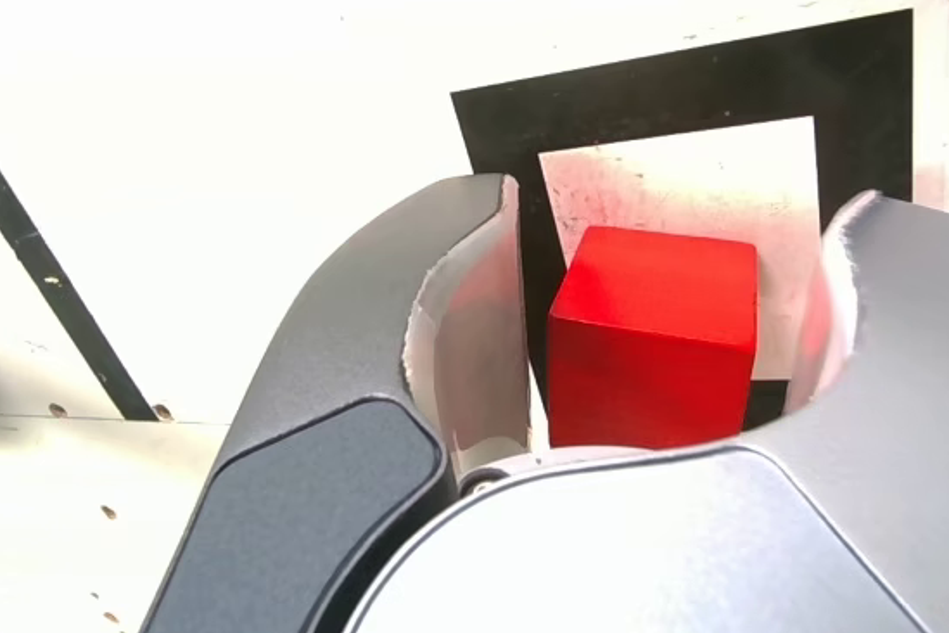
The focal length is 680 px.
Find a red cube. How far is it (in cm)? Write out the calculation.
Pixel: (650, 346)
Opposite edges: (548, 335), (754, 339)
Size in pixels = sqrt((754 - 548)**2 + (339 - 335)**2) = 206 px
Real size ~ 4.0 cm
Distance from the camera = focal length * real size / size in pixels = 680 * 4.0 / 206 = 13.2 cm
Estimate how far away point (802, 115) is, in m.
0.141
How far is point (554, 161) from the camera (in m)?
0.163
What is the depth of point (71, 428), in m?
0.299
